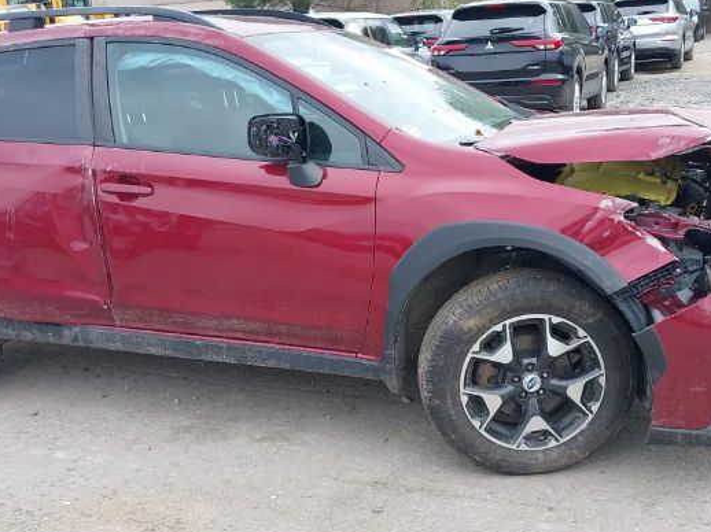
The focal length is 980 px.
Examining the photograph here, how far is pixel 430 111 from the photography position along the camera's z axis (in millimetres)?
4496

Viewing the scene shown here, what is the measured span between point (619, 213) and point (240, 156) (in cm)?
157

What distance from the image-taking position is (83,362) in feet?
18.2

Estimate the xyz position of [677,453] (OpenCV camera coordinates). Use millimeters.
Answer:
(1321, 770, 4013)

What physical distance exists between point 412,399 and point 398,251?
837 mm

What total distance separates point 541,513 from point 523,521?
9 cm

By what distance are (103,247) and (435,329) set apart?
5.25ft

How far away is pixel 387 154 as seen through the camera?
3929 mm

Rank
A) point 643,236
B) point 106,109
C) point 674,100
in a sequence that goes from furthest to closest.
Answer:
point 674,100, point 106,109, point 643,236

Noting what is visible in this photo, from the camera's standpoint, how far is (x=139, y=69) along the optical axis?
14.5 feet

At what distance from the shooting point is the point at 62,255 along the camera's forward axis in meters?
4.51

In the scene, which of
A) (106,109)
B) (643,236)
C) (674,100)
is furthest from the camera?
(674,100)

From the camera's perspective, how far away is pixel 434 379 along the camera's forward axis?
3.84 m

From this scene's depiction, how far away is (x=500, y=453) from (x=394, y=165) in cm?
121

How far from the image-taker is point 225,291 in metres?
4.22

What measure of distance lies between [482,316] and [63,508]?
1.83 meters

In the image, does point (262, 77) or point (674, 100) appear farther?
point (674, 100)

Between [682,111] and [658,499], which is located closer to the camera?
[658,499]

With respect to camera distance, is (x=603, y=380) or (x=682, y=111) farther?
(x=682, y=111)

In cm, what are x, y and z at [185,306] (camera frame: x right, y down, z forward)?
(-76, 18, 434)

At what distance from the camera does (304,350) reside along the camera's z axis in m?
4.15

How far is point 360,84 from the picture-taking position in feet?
14.6

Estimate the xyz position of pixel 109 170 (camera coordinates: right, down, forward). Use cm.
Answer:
(-110, -42, 434)
